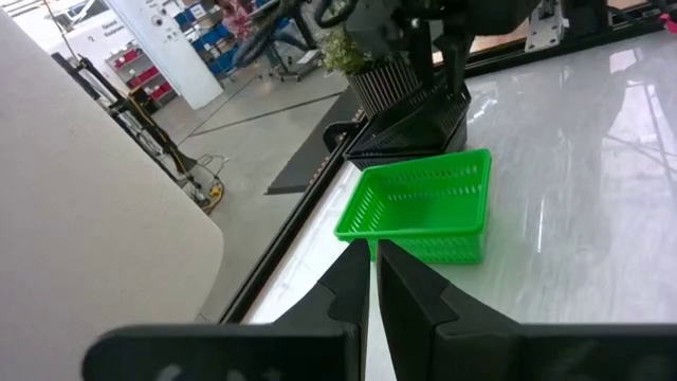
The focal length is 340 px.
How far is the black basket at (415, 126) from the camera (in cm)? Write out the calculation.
Physical size ≈ 13.5 cm
Opposite edges: (379, 151), (467, 92)
Size in pixels = √((467 − 379)² + (151 − 92)²) = 106 px
Distance from the camera = focal length × physical size / size in pixels = 340 × 13.5 / 106 = 43.3 cm
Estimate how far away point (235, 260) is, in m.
2.111
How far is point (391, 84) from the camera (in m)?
0.548
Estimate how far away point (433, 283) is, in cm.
7.4
